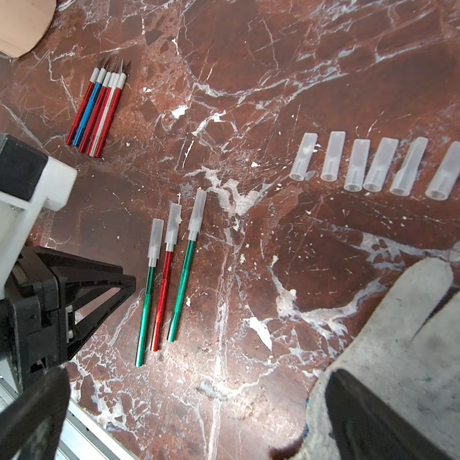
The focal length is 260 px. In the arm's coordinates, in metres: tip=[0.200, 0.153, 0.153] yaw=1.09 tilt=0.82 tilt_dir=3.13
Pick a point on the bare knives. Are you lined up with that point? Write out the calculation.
Bare knives: pixel (99, 103)
Where the gripper would land if lowered vertically: (272, 334)
Gap right in the image ≈ -0.220 m
Gap up in the image ≈ 0.277 m
Image right, in the arm's axes = (cos(yaw), sin(yaw)) = (cos(1.09), sin(1.09)) = (0.462, 0.887)
Image up, in the arm's axes = (-sin(yaw), cos(yaw)) = (-0.887, 0.462)
Move = gap right × image right + gap up × image up = -0.220 × (0.462, 0.887) + 0.277 × (-0.887, 0.462) = (-0.347, -0.067) m
New position = tip + move = (0.200, 0.153) + (-0.347, -0.067) = (-0.147, 0.086) m
Distance to move = √((-0.347)² + (-0.067)²) = 0.353 m
Lined up (within 0.02 m)? 0.353 ≥ 0.02, so no
